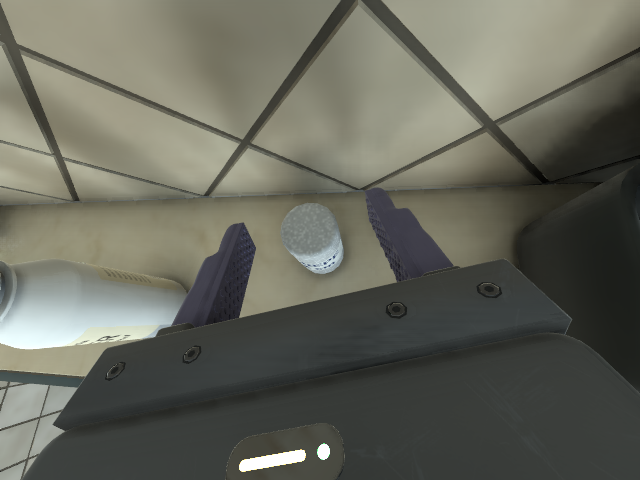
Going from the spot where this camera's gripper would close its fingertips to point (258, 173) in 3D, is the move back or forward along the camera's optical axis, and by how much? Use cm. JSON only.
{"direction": "forward", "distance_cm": 4.7}

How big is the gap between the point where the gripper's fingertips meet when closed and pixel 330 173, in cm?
6.1

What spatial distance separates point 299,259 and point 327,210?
36 millimetres

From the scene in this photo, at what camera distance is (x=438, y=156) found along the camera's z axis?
0.559 ft

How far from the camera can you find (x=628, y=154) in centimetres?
16.2

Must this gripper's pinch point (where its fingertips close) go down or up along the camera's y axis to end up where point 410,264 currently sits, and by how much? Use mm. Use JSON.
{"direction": "down", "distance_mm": 20}

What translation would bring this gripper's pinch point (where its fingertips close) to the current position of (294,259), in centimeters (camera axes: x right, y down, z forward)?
(-1.4, 2.8, 6.1)

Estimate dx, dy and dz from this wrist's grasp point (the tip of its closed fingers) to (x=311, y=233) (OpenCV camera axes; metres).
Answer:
(0.002, 0.008, 0.001)

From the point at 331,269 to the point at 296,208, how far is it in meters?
0.062

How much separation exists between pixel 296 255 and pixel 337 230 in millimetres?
29

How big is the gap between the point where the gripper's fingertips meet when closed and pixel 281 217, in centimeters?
7.9

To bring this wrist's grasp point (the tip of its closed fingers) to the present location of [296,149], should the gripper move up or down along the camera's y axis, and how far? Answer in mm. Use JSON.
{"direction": "up", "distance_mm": 48}

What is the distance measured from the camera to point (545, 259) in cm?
15.6

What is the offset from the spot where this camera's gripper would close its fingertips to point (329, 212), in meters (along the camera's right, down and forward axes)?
(0.013, -0.005, 0.004)

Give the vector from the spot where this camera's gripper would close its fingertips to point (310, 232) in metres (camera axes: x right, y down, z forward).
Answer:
(0.002, 0.007, 0.001)

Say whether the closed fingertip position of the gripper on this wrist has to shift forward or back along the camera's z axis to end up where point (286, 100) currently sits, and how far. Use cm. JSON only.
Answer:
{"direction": "back", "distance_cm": 2.2}

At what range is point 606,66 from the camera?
0.358 ft

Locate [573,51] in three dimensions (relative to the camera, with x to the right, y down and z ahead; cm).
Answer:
(10.1, -7.5, 10.2)

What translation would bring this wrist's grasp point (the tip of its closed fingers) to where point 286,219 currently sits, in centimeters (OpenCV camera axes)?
(-1.3, -0.1, 0.6)

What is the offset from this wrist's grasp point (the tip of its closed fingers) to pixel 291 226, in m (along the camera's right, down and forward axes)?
(-0.010, 0.003, 0.004)
